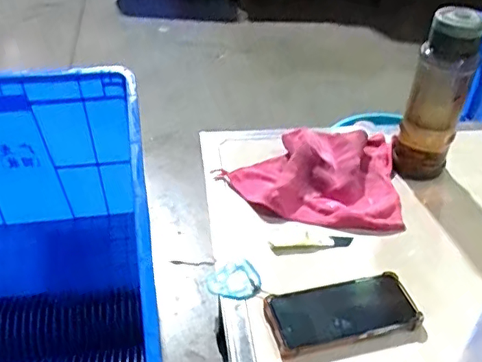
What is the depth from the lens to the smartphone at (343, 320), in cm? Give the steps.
Edge pixels: (271, 330), (412, 299)
True size parallel to the image plane ~ 15.8 cm
Apparent size = sqrt((412 - 271)**2 + (330 - 299)**2) = 144 px
Focal length ~ 540 px
Distance = focal length * true size / apparent size = 540 * 15.8 / 144 = 59.2 cm
